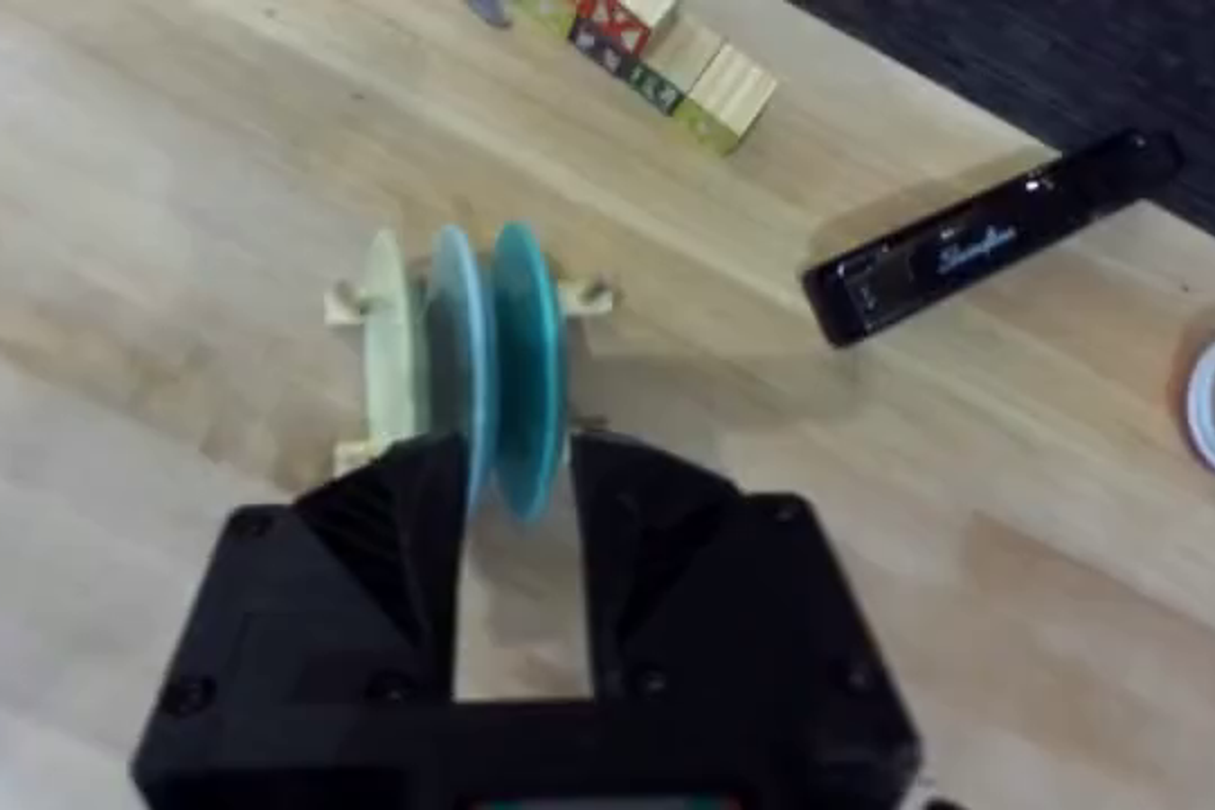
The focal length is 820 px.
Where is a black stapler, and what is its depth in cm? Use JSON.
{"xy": [991, 237], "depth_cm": 33.7}
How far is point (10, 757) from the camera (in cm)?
35.7
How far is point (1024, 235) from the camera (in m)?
0.343
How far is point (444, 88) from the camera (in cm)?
37.8
